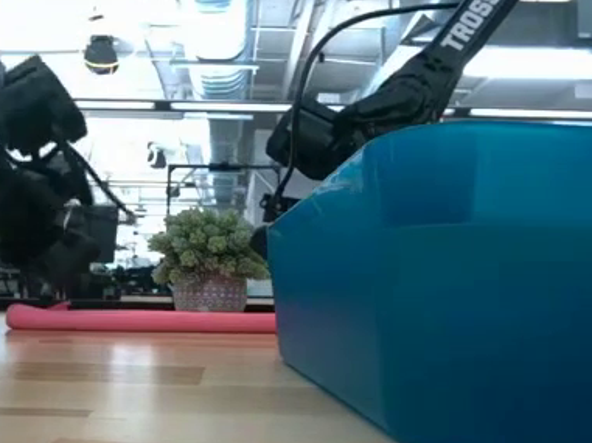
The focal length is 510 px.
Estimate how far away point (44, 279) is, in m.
0.43
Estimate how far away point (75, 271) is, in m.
0.44
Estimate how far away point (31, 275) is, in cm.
43.9
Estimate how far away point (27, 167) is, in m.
0.50
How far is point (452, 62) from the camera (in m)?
0.47
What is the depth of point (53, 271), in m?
0.43
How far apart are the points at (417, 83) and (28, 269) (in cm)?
39.0
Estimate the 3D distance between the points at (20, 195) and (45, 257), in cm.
6.2
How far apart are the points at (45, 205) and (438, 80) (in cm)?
37.9
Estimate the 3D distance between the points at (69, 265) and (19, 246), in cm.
6.9
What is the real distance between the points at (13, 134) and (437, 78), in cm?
37.5
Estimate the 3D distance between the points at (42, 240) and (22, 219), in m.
0.03
